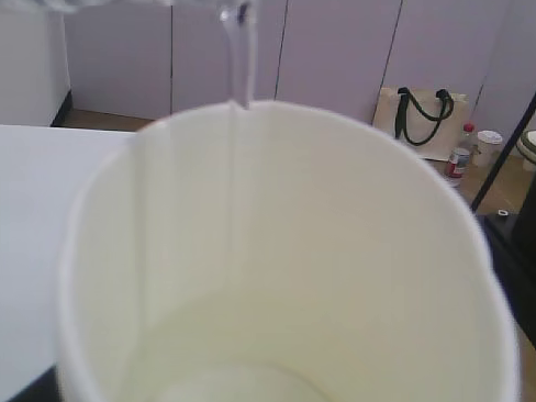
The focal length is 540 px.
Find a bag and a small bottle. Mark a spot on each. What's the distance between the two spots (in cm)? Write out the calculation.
Bag: at (427, 121), depth ~ 218.6 cm
Small bottle: at (458, 159), depth ~ 215.7 cm
Gap in the image plane ~ 19.3 cm
Depth gap = 218.6 - 215.7 = 2.9 cm
Distance = sqrt(gap in the image plane**2 + depth gap**2) = sqrt(19.3**2 + 2.9**2) = 19.5 cm
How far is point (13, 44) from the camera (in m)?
1.443
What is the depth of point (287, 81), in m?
2.057
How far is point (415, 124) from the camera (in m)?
2.190
